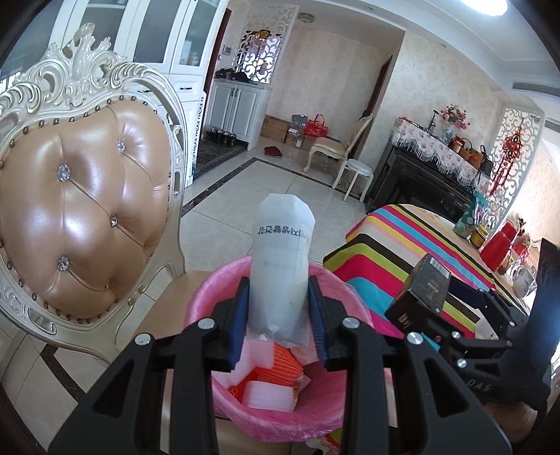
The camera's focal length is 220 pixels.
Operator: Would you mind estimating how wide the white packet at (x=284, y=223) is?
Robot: About 3.3 cm.
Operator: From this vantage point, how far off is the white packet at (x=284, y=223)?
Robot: I'd say 12.9 cm.
